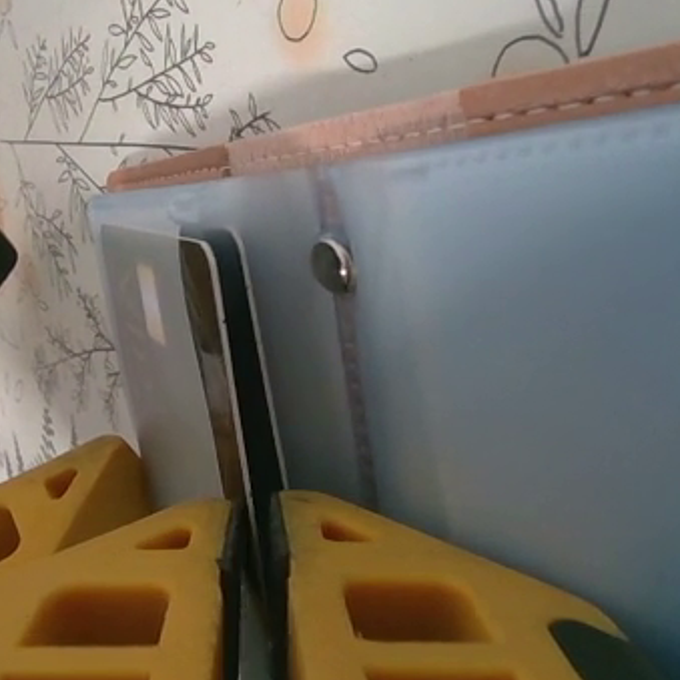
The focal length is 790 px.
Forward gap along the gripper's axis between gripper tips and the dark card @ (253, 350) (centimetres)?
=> 1.6 cm.
